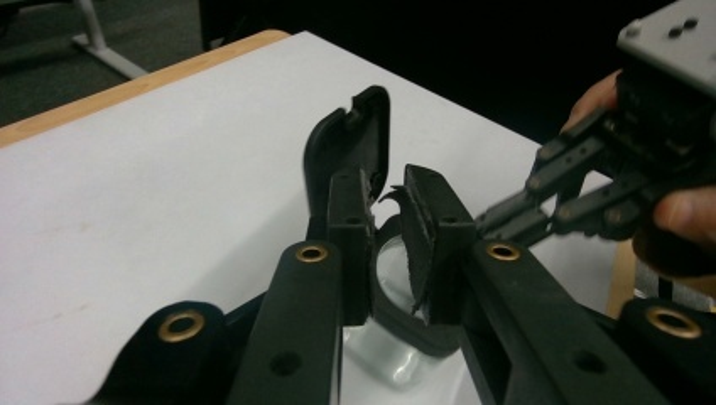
the spot at x=640, y=112 → the spot at x=139, y=32 length (centimeters): 224.5
the spot at x=664, y=203/the spot at x=139, y=32 farther from lens: spot at x=139, y=32
dist the spot at x=314, y=307 to the spot at x=426, y=240 (centimeters): 3.5
the spot at x=640, y=112 observed depth (centimeters): 18.3
nearer to lens (the spot at x=355, y=282 / the spot at x=314, y=307): spot at x=314, y=307
farther one between the spot at x=426, y=240 and the spot at x=632, y=137: spot at x=632, y=137
d(the spot at x=355, y=282, the spot at x=664, y=203) (centimeters): 17.8
